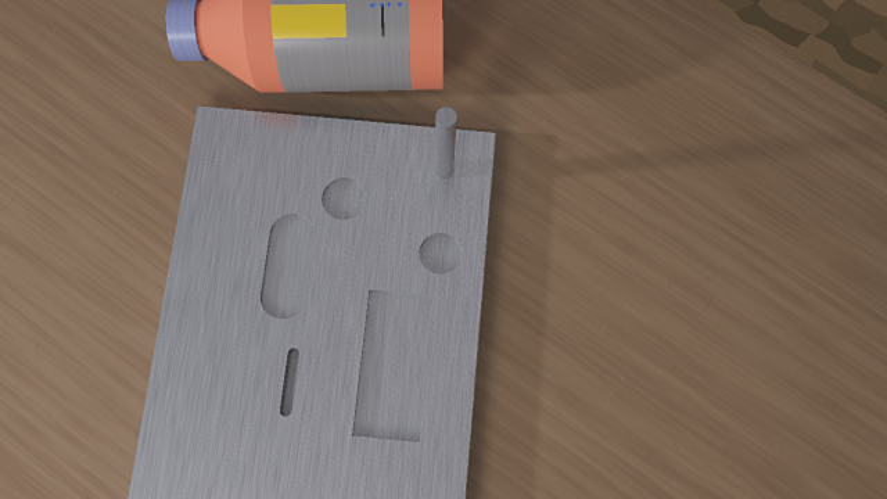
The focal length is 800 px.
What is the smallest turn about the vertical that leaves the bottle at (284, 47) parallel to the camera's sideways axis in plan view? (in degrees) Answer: 1°
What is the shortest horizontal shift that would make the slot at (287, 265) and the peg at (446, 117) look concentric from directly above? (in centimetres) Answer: 8.8 centimeters
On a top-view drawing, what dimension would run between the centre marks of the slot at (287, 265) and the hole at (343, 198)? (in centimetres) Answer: 4.2 centimeters
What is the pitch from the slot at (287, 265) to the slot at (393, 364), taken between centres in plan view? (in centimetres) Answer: 6.9 centimeters
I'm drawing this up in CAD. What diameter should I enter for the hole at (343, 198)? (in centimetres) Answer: 2.1 centimeters
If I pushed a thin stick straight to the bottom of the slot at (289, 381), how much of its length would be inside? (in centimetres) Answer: 0.8 centimeters
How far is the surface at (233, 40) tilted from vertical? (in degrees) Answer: 38°
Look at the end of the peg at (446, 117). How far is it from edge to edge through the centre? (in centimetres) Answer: 0.9 centimeters
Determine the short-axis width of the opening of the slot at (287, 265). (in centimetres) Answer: 2.2 centimeters
